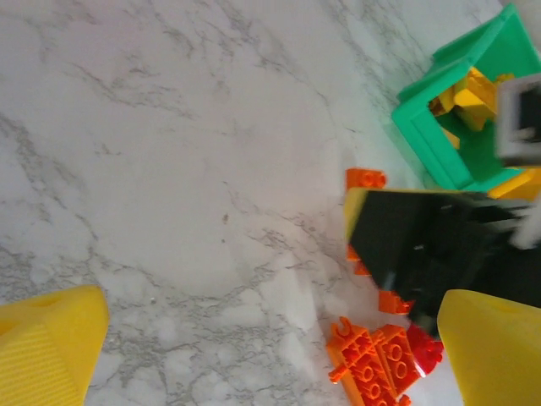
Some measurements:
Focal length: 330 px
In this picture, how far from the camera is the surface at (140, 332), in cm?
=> roughly 20.9 cm
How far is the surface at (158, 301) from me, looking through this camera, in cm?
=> roughly 21.6 cm
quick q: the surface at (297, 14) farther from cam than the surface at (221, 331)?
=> yes
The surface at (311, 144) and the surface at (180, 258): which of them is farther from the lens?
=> the surface at (311, 144)
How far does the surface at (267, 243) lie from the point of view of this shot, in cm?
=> roughly 26.0 cm
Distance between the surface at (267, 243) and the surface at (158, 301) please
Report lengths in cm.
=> roughly 9.0 cm
